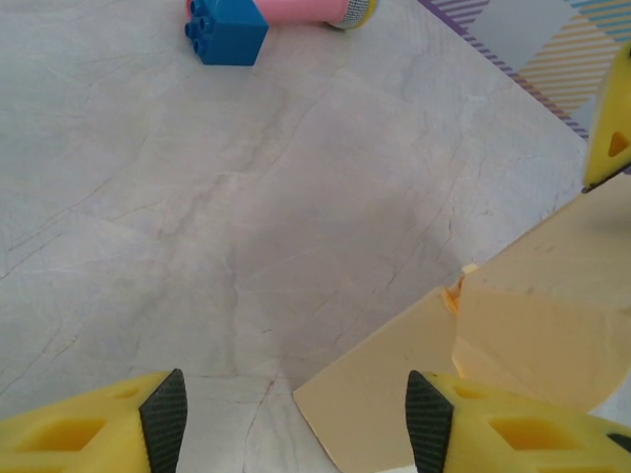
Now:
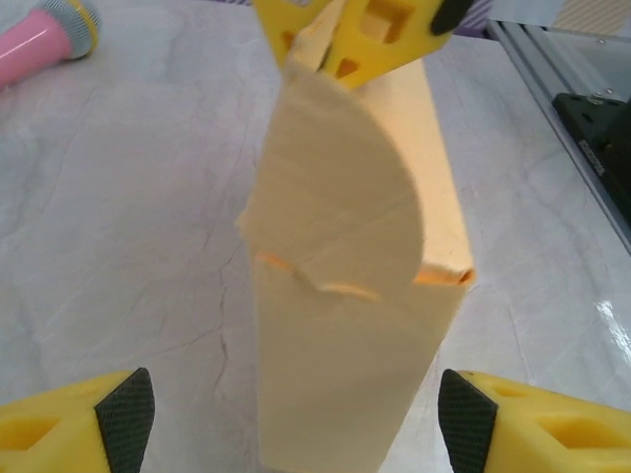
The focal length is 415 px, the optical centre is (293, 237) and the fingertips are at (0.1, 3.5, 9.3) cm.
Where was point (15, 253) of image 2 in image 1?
[239, 193]
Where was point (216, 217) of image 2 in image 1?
[405, 262]
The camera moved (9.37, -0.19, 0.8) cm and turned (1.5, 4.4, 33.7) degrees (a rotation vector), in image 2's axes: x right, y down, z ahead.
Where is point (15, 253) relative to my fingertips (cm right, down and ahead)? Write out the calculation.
In image 1: (239, 193)
Lens distortion: small
With the camera's turn undone = (239, 193) rotated by (-1.5, -4.4, -33.7) degrees = (196, 250)
Disparity in x = 196 - 15 = 181 px
Pixels from centre = 196 - 293 = -97 px
Depth = (focal length * move right - pixels from centre * move ahead) / disparity = (415 * 9.37 - (-97) * 0.8) / 181 = (3888.55 - (-77.6)) / 181 = 3966.15 / 181 = 21.9 cm
Right of the camera ≈ -14.9 cm
Down from the camera ≈ 0.9 cm
Offset = (right, down, depth) - fingertips = (-14.9, 0.9, 21.9) - (0.1, 3.5, 9.3) = (-15.0, -2.6, 12.6) cm
Between the fingers? no
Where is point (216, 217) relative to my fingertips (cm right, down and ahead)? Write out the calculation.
In image 1: (405, 262)
Lens distortion: small
With the camera's turn undone = (405, 262) rotated by (-1.5, -4.4, -33.7) degrees = (371, 216)
Disparity in x = 371 - 216 = 155 px
Pixels from centre = 371 - 293 = 78 px
Depth = (focal length * move right - pixels from centre * move ahead) / disparity = (415 * 9.37 - 78 * 0.8) / 155 = (3888.55 - 62.4) / 155 = 3826.15 / 155 = 24.7 cm
Right of the camera = (x - centre x) * depth / focal length = (216 - 293) * 24.7 / 415 = -4.6 cm
Down from the camera = (y - centre y) * depth / focal length = (217 - 237) * 24.7 / 415 = -1.2 cm
Offset = (right, down, depth) - fingertips = (-4.6, -1.2, 24.7) - (0.1, 3.5, 9.3) = (-4.7, -4.7, 15.4) cm
Between the fingers? no
